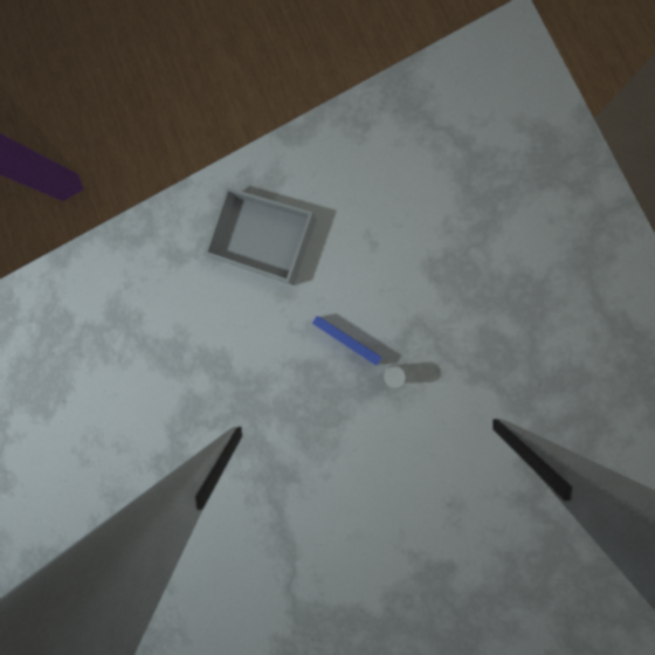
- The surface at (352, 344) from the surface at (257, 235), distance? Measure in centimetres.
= 13.8
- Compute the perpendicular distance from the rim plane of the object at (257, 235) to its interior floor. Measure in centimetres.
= 1.4
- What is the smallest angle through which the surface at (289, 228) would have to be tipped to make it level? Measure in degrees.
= 0
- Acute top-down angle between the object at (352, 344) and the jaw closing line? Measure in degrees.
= 35
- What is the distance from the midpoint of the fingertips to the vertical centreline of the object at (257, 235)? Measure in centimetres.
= 16.8
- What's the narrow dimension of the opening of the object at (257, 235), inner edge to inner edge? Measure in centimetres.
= 6.0
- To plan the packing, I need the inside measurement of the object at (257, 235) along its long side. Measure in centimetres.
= 8.2
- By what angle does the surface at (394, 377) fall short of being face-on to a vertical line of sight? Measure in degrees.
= 0
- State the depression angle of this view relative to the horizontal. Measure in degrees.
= 79
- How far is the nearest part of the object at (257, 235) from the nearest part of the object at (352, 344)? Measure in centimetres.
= 3.8
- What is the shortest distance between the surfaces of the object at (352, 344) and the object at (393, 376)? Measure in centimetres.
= 0.8
